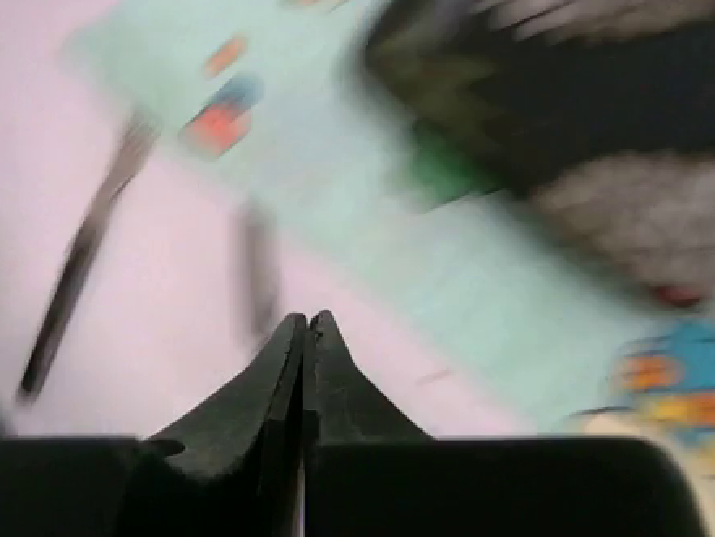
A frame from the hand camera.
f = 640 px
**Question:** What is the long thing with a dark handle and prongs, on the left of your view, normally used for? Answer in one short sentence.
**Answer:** It is normally used for picking up food to eat.

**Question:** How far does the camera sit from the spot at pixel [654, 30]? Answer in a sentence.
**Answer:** Its depth is about 26.3 centimeters.

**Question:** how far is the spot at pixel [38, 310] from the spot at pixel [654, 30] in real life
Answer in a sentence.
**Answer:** The distance is about 37.4 centimeters.

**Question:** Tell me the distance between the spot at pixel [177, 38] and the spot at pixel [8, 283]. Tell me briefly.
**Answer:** Straight line: 19.6 centimeters.

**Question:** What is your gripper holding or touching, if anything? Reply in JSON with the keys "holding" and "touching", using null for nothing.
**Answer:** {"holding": null, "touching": null}

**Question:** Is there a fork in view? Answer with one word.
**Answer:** Yes

